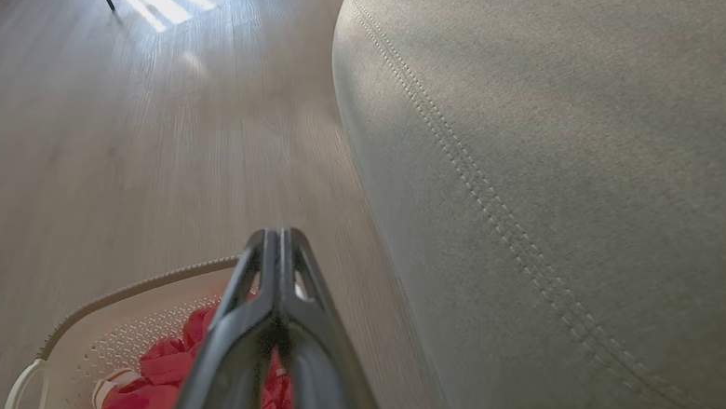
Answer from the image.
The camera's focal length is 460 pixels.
**Question:** Tell me the distance between pixel <154, 182> and the basket @ <70, 363>. Roughly is fine.
**Answer:** roughly 450mm

**Question:** Tell me the distance between pixel <517, 231> and pixel <531, 330>. Roughly is fine.
**Answer:** roughly 45mm

**Question:** Tell me the distance between pixel <68, 17> and pixel <255, 136>. Roughly is fine.
**Answer:** roughly 1366mm

